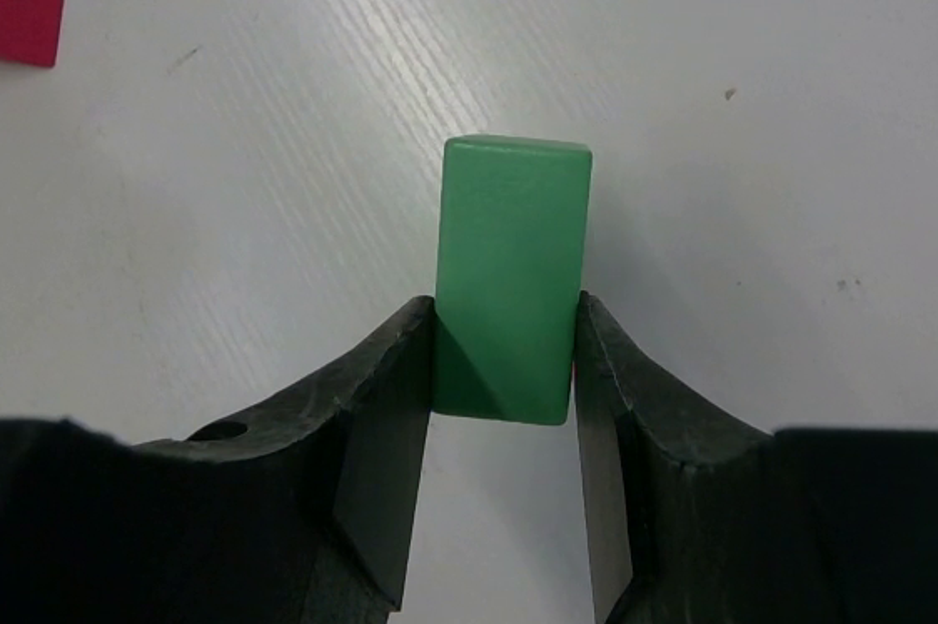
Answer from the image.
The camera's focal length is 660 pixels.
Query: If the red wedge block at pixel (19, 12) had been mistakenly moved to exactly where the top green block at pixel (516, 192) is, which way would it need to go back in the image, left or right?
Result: left
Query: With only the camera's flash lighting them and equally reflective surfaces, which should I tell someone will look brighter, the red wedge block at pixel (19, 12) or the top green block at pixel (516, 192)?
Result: the top green block
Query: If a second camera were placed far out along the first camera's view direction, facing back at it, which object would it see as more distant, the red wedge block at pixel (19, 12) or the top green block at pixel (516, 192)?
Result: the top green block
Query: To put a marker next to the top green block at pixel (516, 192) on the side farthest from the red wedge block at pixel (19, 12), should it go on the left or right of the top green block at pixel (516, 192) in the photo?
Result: right
